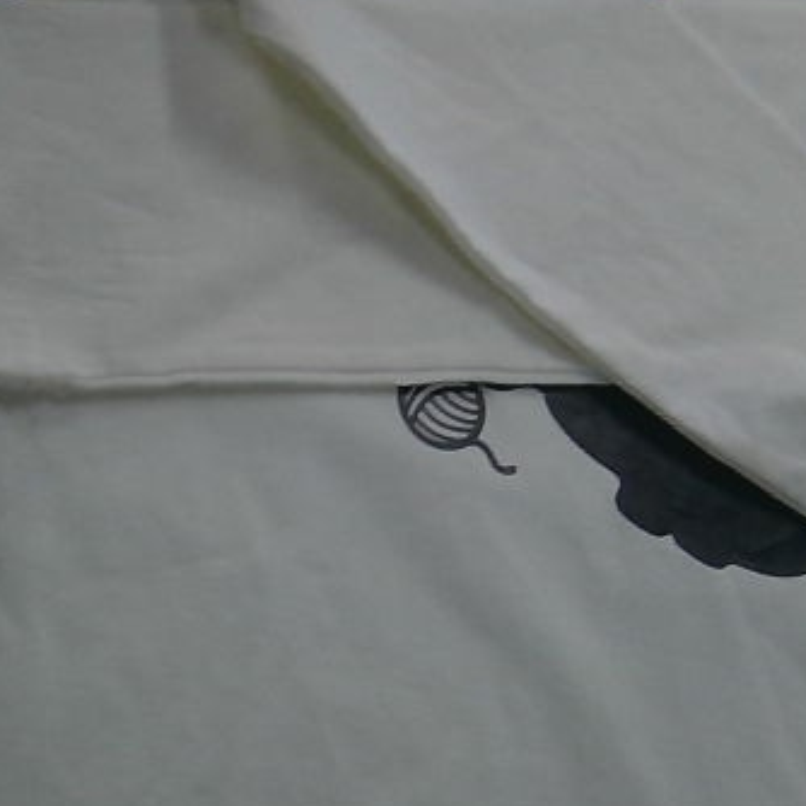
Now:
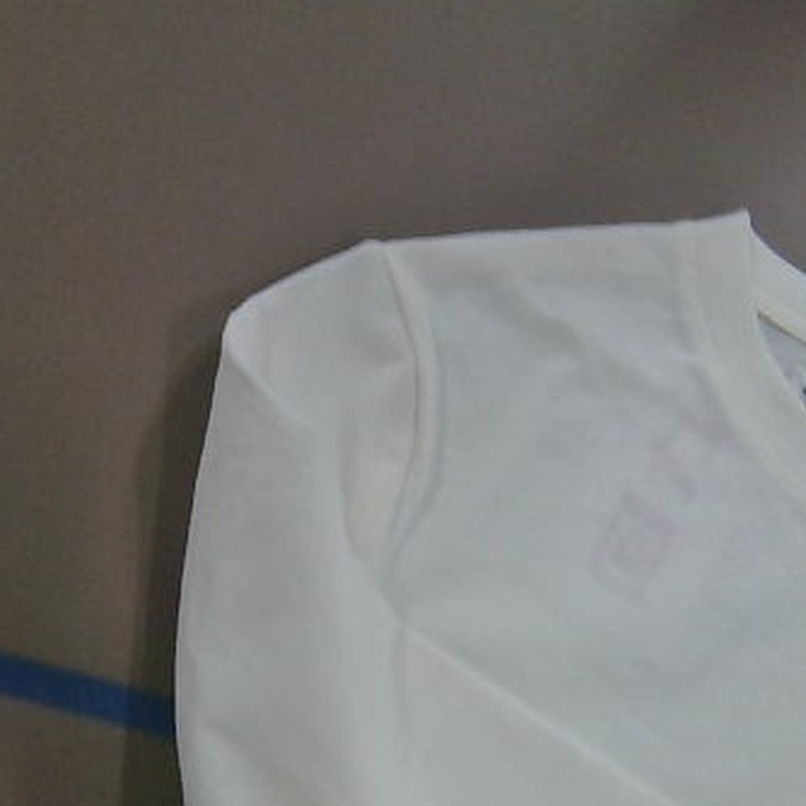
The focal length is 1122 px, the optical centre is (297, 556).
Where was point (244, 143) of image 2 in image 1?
out of view
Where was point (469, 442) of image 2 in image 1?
out of view
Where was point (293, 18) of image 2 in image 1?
out of view
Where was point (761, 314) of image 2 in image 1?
out of view
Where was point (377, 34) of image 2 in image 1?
out of view
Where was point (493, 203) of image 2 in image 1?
out of view
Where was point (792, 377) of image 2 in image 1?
out of view
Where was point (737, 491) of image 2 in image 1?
out of view
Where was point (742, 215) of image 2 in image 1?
out of view
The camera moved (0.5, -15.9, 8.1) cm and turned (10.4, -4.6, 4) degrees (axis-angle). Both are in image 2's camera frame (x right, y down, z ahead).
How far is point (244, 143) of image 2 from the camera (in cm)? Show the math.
Same point in image 1: out of view, so can't triangulate
Depth by eye ≈ 34.3 cm
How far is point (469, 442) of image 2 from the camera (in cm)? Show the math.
Same point in image 1: out of view, so can't triangulate
Depth by eye ≈ 33.0 cm
